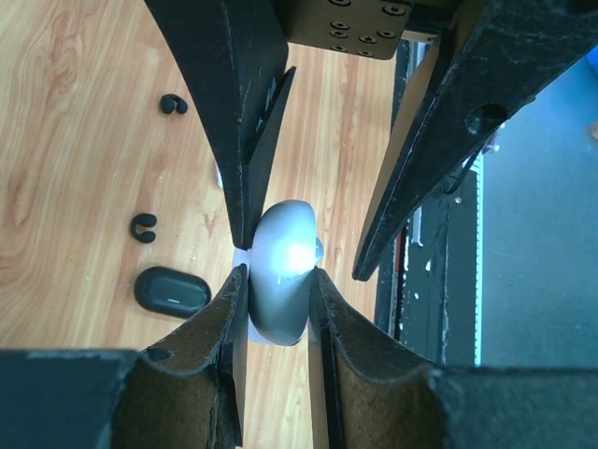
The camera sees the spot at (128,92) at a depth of 0.381 metres.
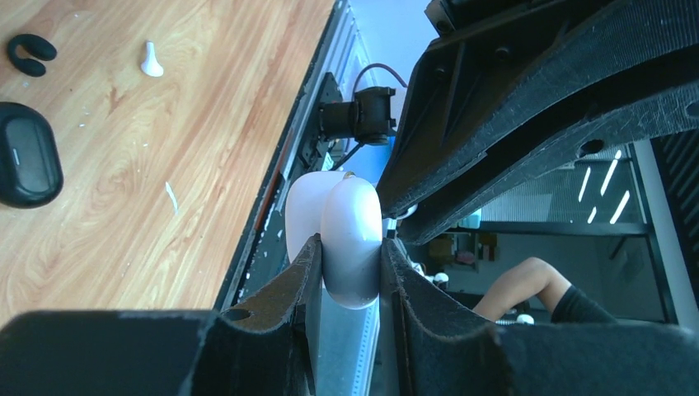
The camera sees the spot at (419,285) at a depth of 0.096 metres.
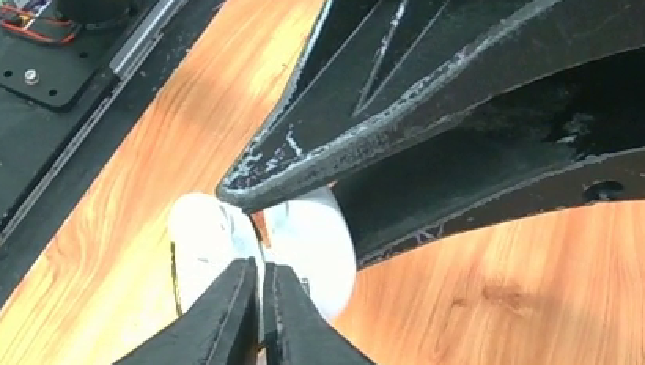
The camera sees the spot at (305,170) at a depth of 0.148 metres.
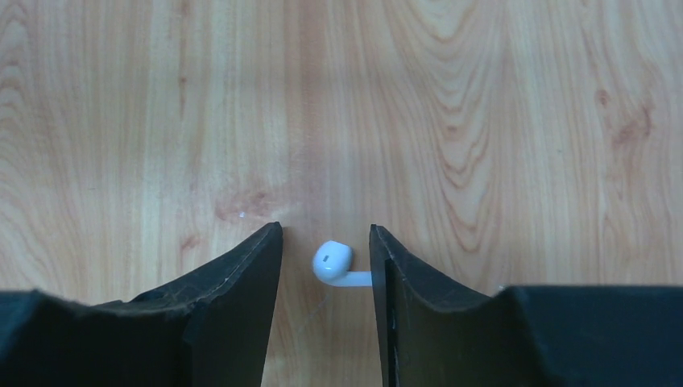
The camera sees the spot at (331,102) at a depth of 0.162 metres.
